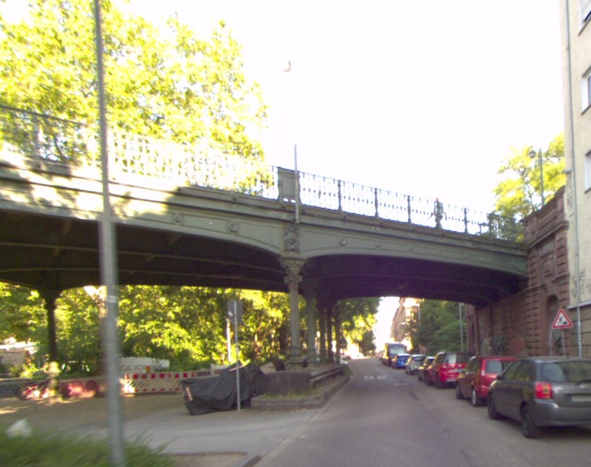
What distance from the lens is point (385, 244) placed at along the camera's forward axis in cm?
1846

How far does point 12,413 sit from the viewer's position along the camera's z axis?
61.5 feet

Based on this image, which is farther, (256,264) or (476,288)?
(476,288)

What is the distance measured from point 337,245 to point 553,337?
11212mm

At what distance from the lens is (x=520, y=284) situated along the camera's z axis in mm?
26419

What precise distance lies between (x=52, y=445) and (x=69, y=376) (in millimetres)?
23958

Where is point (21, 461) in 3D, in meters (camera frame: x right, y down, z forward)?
(-2.77, 2.34, 5.25)

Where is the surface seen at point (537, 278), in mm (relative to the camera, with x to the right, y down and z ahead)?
(11223, 1802, 21242)

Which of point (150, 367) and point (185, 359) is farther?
point (185, 359)

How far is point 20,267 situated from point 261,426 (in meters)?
11.9

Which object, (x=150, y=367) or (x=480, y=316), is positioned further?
(x=480, y=316)

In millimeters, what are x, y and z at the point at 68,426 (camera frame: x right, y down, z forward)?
(-6164, 5358, 14107)

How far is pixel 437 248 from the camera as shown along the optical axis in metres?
19.8

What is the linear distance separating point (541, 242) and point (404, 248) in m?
6.43

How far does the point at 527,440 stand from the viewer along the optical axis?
7475 millimetres

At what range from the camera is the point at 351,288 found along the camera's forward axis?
25425mm

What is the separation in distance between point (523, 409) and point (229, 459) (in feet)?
16.3

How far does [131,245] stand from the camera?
58.6ft

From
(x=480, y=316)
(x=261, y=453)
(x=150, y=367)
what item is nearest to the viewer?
(x=261, y=453)

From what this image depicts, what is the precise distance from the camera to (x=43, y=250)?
1682 cm

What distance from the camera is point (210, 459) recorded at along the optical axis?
7.94 metres

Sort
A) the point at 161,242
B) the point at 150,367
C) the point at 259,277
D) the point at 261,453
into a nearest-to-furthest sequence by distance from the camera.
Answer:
1. the point at 261,453
2. the point at 161,242
3. the point at 259,277
4. the point at 150,367

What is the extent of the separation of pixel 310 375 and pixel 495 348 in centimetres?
1775
